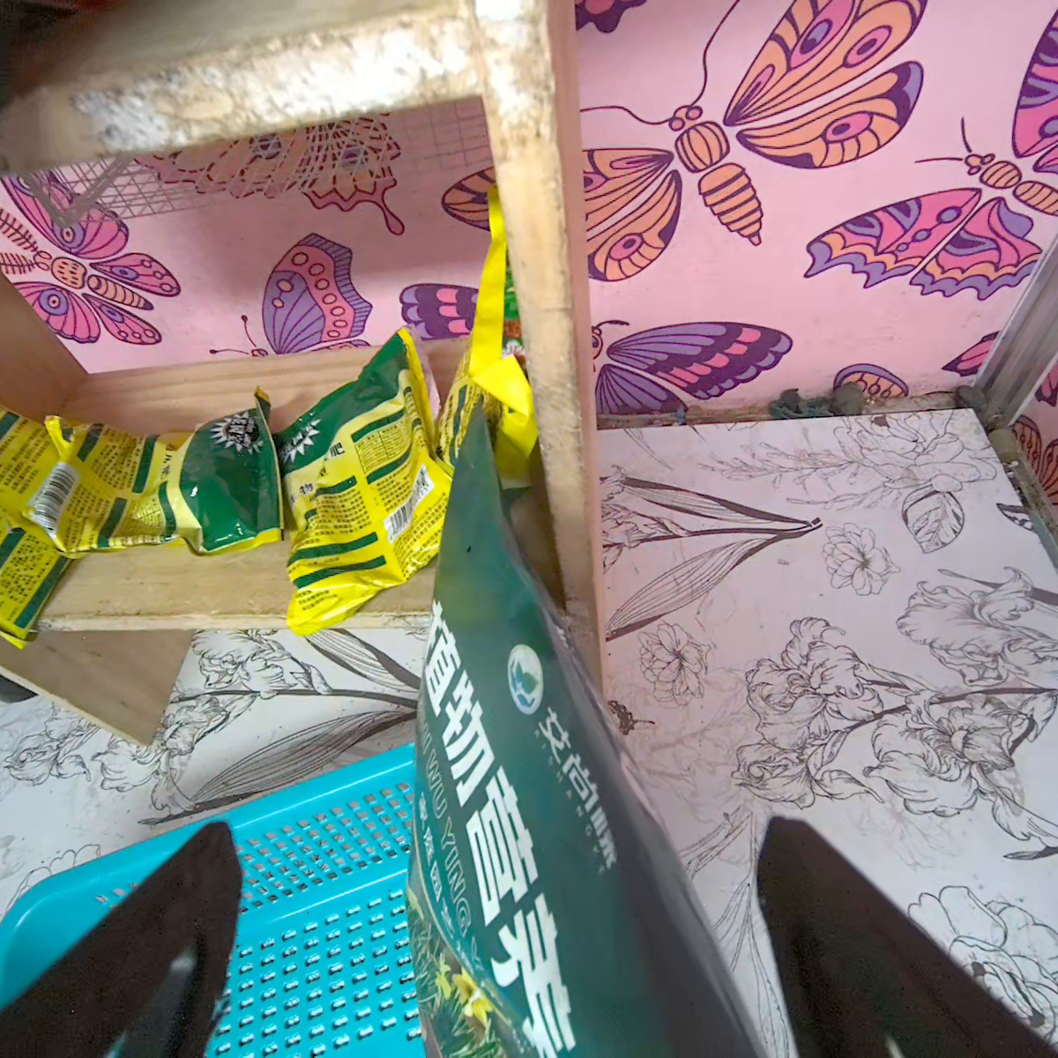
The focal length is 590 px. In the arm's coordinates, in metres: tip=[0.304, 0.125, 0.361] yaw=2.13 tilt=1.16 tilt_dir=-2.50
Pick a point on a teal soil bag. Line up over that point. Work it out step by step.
Teal soil bag: at (568, 957)
Going straight down, the gripper lands at: (557, 926)
Error right in the picture ≈ 0.002 m
Error up in the picture ≈ -0.006 m
Picture right, in the arm's axes = (cos(yaw), sin(yaw)) = (cos(2.13), sin(2.13)) = (-0.531, 0.848)
Picture up, in the arm's axes = (-sin(yaw), cos(yaw)) = (-0.848, -0.531)
Move = error right * picture right + error up * picture up = 0.002 * (-0.531, 0.848) + (-0.006) * (-0.848, -0.531) = (0.004, 0.005) m
Target = tip + move = (0.304, 0.125) + (0.004, 0.005) = (0.308, 0.130) m
Distance to move = sqrt(0.004^2 + 0.005^2) = 0.006 m
Lined up before moving (within 0.02 m)? 0.006 < 0.02, so yes
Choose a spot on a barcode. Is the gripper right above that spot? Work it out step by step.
Barcode: at (398, 523)
Going straight down, the gripper lands at: (557, 926)
Error right in the picture ≈ -0.071 m
Error up in the picture ≈ 0.154 m
Picture right, in the arm's axes = (cos(yaw), sin(yaw)) = (cos(2.13), sin(2.13)) = (-0.531, 0.848)
Picture up, in the arm's axes = (-sin(yaw), cos(yaw)) = (-0.848, -0.531)
Move = error right * picture right + error up * picture up = -0.071 * (-0.531, 0.848) + 0.154 * (-0.848, -0.531) = (-0.093, -0.142) m
Target = tip + move = (0.304, 0.125) + (-0.093, -0.142) = (0.211, -0.017) m
Distance to move = sqrt((-0.093)^2 + (-0.142)^2) = 0.170 m
Lined up (within 0.02 m)? 0.170 >= 0.02, so no
